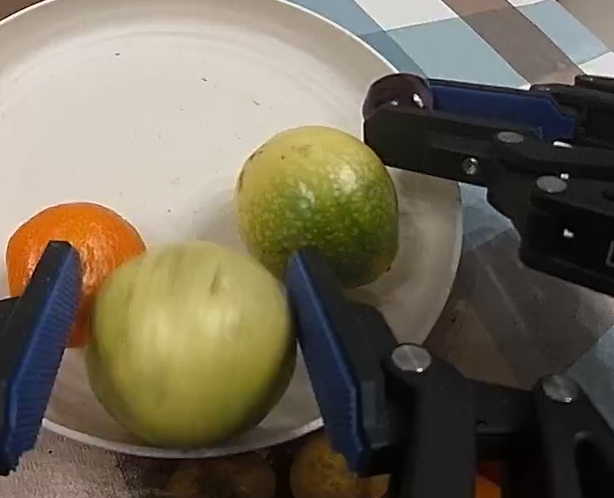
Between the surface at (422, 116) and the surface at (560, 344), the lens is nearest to the surface at (422, 116).
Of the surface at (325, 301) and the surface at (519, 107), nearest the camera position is the surface at (325, 301).
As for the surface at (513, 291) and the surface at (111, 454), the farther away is the surface at (513, 291).
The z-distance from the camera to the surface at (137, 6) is 24.1 cm.
